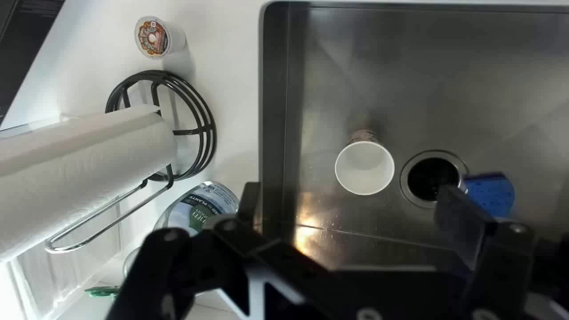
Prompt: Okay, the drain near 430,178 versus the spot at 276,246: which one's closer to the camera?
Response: The spot at 276,246

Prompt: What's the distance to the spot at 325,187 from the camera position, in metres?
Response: About 0.65 metres

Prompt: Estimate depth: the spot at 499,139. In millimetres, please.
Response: About 540 millimetres

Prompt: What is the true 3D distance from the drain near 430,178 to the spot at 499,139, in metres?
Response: About 0.13 metres

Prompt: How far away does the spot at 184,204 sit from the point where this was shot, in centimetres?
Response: About 42 centimetres

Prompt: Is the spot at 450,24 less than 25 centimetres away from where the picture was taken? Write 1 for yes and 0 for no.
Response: 0

